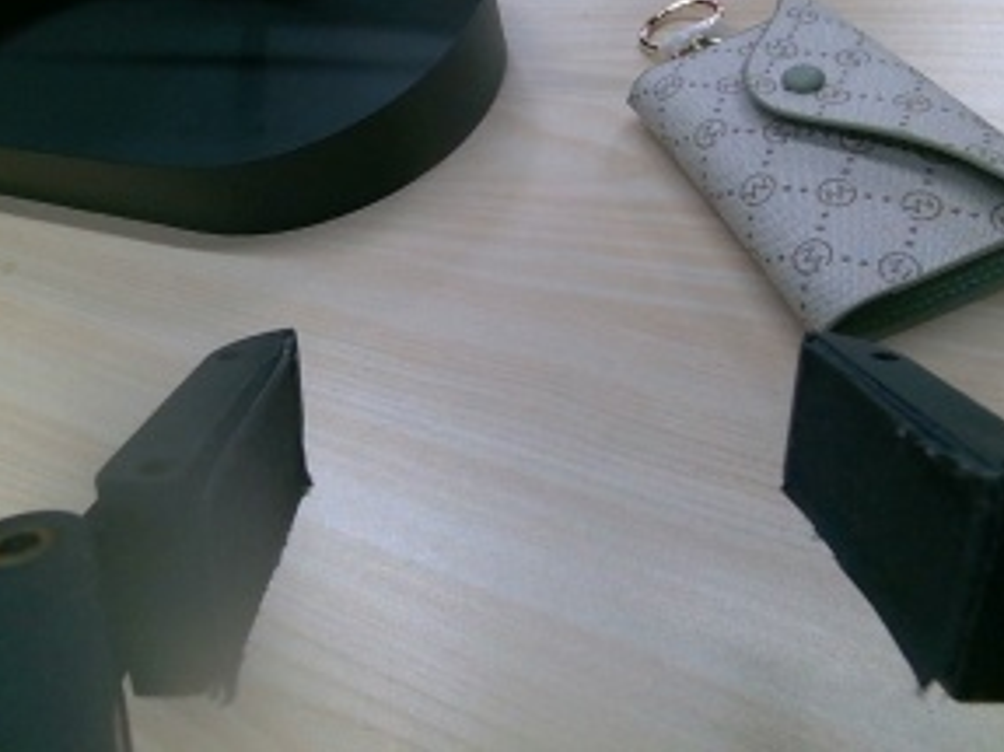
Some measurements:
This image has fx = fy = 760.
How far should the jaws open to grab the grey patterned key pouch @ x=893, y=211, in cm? My estimate is 6 centimeters.
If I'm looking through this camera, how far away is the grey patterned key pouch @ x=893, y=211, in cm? About 17 centimeters.
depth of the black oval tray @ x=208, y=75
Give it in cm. I'd estimate 31 centimeters.
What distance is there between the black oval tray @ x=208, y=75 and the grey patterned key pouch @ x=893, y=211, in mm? That's roughly 262 millimeters.
